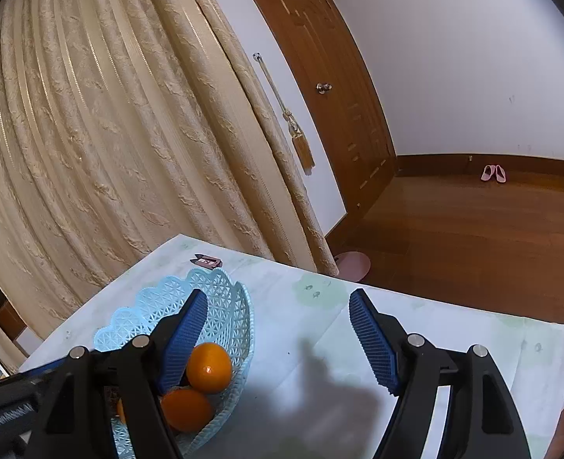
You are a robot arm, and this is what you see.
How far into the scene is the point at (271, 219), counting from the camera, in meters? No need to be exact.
Roughly 0.95 m from the viewpoint.
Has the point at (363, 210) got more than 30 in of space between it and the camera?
Yep.
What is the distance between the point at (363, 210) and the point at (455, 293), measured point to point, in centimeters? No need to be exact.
Around 95 cm, point to point.
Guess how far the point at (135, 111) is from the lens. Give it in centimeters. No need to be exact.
I'd say 60 cm.
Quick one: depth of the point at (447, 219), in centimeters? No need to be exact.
131 cm.
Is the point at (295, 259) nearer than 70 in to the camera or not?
Yep.
